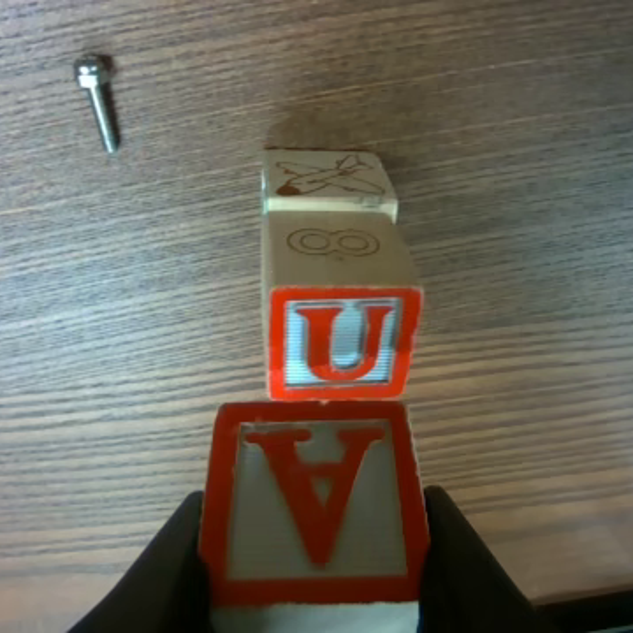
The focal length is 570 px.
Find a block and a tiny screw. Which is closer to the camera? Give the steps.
Block: pixel (312, 517), depth ≈ 7.8 cm
Tiny screw: pixel (92, 72), depth ≈ 13.0 cm
Depths: 7.8 < 13.0
Closer: block
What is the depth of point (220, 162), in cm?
15.2
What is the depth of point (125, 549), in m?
0.256
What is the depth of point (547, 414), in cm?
23.1
